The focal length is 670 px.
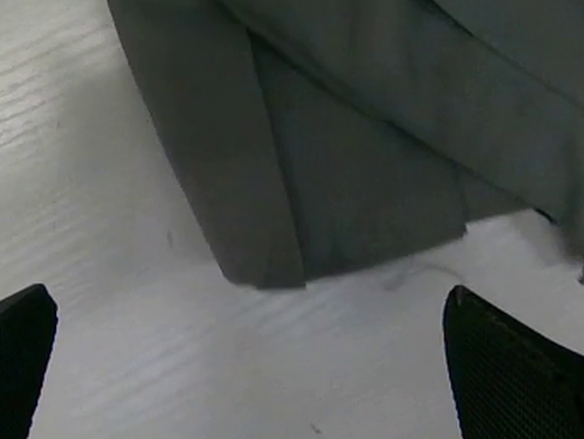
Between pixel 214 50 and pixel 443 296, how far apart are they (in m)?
0.130

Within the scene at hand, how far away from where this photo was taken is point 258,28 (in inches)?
8.37

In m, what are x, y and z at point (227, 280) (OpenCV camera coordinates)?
(-0.024, 0.023, 0.247)

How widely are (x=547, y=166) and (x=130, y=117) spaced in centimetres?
14.6

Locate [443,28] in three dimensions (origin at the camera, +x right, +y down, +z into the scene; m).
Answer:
(0.050, -0.064, 0.226)

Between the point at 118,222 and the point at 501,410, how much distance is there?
15.8 centimetres

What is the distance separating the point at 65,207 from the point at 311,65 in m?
0.096

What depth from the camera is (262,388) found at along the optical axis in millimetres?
262

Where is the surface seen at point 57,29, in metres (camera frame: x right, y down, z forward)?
(-0.075, -0.061, 0.212)

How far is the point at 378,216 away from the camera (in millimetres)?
242

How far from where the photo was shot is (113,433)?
25.5cm

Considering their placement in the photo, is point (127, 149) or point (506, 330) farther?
point (127, 149)

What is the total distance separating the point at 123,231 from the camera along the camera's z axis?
9.22 inches

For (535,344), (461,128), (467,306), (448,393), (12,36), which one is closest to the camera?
(535,344)

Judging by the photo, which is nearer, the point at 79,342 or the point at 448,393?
the point at 79,342

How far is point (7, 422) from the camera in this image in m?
0.121

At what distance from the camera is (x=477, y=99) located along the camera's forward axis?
0.230 meters

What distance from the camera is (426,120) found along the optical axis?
0.229 meters

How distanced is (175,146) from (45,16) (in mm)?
58

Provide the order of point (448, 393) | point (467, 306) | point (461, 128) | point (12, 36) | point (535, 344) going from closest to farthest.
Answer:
point (535, 344), point (467, 306), point (12, 36), point (461, 128), point (448, 393)

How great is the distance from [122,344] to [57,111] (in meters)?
0.087

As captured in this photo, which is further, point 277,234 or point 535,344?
point 277,234

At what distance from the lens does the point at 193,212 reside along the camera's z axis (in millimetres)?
236
